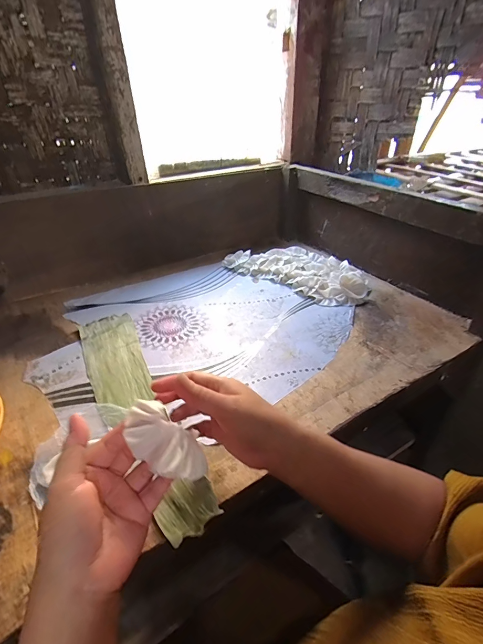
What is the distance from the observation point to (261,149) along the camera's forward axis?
1.108 metres

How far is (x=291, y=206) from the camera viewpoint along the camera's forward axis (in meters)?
0.869

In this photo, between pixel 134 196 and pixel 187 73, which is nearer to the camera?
pixel 134 196

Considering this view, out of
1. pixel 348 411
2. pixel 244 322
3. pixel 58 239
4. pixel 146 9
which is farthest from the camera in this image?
pixel 146 9

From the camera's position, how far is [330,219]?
2.632 ft

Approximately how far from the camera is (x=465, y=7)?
597 mm

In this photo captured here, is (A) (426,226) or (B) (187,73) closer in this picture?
(A) (426,226)

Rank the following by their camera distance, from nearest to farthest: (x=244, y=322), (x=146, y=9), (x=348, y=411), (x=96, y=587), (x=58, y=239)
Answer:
1. (x=96, y=587)
2. (x=348, y=411)
3. (x=244, y=322)
4. (x=58, y=239)
5. (x=146, y=9)

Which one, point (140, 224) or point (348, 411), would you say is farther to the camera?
point (140, 224)

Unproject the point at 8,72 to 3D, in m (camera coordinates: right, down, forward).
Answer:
(-0.436, -0.467, 0.640)

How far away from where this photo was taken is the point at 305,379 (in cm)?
48.4

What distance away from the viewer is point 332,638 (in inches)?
11.74

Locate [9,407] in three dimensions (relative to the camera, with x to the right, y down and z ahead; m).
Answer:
(-0.301, 0.111, 0.444)

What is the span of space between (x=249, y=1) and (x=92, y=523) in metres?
1.160

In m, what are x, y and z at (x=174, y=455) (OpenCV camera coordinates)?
(-0.050, 0.100, 0.258)

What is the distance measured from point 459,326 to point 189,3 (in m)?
1.123

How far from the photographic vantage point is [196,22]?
99.5cm

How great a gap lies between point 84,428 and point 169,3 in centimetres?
125.8

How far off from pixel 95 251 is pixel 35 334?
0.224 meters

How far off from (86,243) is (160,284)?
16.9 cm

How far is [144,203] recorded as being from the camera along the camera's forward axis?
0.706m

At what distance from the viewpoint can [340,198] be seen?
2.453 feet

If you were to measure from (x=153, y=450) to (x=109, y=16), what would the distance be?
73.7 centimetres
